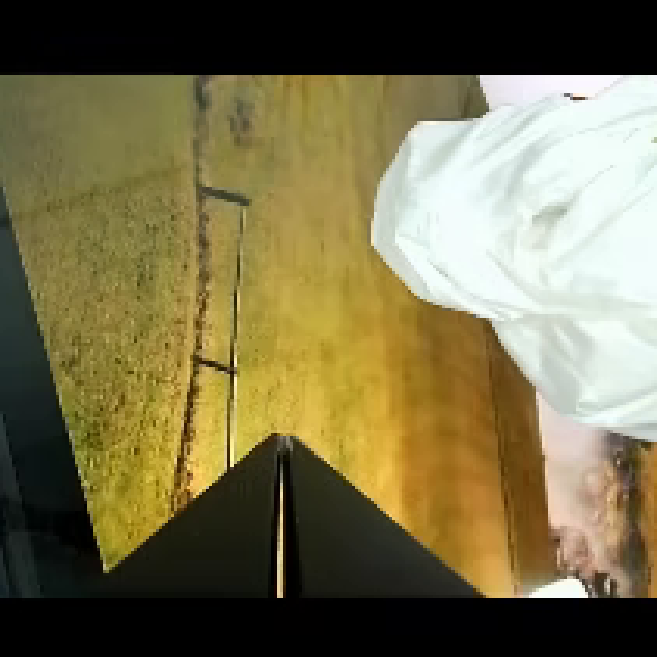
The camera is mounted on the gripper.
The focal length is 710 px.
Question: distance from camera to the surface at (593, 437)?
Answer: 52.5 cm.

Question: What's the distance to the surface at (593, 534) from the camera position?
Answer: Depth: 49.0 cm.

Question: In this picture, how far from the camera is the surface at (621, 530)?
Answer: Maybe 49.3 cm.

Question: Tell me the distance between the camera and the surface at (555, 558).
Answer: That's 48.0 cm.

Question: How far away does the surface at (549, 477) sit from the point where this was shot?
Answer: Roughly 50.9 cm.

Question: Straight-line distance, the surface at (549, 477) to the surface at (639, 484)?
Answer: Around 6.1 cm.

